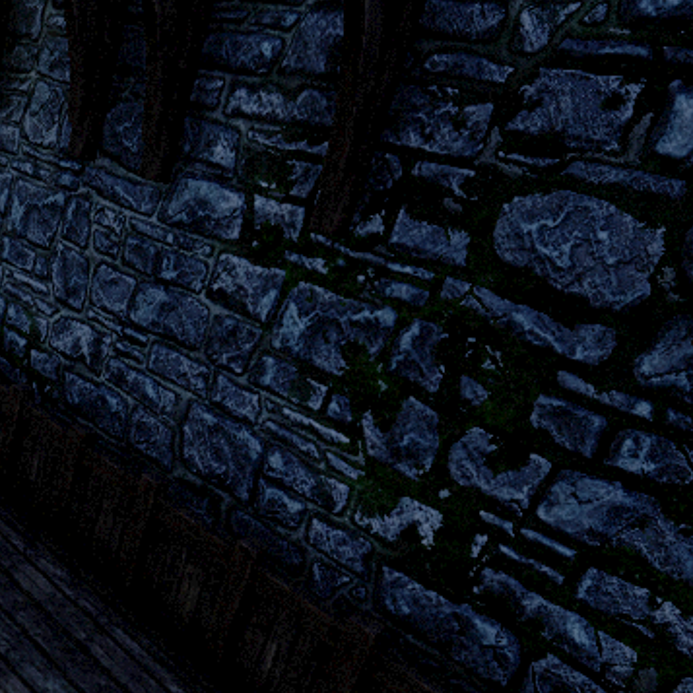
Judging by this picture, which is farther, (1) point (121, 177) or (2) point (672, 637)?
(1) point (121, 177)

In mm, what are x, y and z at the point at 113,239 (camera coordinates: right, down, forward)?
(-2031, -920, 5295)

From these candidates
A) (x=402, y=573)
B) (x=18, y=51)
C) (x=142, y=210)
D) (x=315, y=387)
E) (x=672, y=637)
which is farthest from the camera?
(x=18, y=51)

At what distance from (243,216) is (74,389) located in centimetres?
238

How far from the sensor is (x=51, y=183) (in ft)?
18.8

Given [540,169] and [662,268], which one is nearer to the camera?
[662,268]

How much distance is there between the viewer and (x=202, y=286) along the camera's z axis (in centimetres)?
480

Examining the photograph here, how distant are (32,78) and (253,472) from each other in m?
4.40

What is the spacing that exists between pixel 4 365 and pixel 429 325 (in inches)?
180

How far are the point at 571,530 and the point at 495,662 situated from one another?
928mm

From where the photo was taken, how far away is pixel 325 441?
4240 millimetres

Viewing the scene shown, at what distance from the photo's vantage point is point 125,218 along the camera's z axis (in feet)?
17.2

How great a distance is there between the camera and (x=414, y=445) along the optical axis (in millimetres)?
3943

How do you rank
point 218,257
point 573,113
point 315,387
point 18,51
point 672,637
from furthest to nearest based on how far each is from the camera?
point 18,51 → point 218,257 → point 315,387 → point 573,113 → point 672,637

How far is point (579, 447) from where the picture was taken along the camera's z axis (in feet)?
11.5

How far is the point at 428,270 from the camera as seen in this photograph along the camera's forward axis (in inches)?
156

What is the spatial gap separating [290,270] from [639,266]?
2.09 meters

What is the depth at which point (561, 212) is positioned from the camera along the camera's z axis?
3.63 meters

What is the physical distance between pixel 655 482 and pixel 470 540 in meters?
1.01

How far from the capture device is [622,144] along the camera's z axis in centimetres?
352

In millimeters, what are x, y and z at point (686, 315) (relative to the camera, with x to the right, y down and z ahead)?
(1608, -122, 3344)

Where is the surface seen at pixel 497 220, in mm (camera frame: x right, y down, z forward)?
(816, -683, 3787)

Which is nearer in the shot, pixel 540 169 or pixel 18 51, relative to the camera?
pixel 540 169
